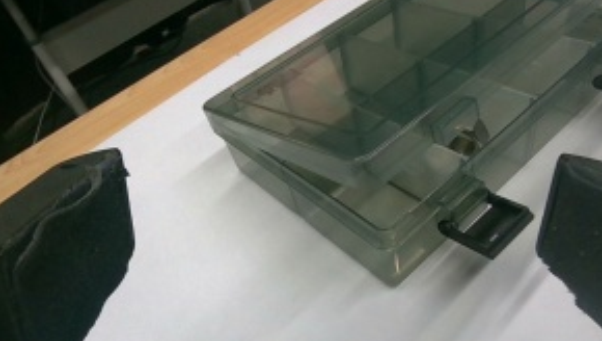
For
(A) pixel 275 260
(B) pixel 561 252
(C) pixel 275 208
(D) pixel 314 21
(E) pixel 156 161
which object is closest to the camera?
(B) pixel 561 252

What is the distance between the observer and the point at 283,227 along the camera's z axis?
23.2 centimetres

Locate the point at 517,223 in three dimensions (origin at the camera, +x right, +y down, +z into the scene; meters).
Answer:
(0.082, 0.020, 0.168)

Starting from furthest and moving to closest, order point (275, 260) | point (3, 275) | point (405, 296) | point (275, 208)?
point (275, 208), point (275, 260), point (405, 296), point (3, 275)

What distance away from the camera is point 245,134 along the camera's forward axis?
0.219 m

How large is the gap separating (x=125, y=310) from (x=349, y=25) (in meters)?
0.206

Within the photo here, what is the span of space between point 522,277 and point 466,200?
0.132ft

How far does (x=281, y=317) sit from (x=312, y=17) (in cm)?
29.1

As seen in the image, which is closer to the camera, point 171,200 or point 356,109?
point 356,109

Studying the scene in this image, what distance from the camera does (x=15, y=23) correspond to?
146.0cm

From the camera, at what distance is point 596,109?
0.243 meters

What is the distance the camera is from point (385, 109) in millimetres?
227

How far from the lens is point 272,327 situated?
0.191 m

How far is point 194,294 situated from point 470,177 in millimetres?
136

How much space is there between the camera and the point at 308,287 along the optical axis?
20.1 centimetres

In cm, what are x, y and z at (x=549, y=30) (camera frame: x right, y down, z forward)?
(11.8, -6.7, 21.6)

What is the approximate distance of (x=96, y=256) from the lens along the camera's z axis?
80 mm

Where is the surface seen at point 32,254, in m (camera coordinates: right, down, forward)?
(-0.039, 0.012, 0.065)

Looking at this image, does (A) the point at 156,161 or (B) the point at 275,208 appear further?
(A) the point at 156,161

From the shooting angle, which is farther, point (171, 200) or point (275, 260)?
point (171, 200)

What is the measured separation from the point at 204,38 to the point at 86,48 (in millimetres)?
600

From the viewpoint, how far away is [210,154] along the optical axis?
11.52 inches

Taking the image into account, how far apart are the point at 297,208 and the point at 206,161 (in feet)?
0.292
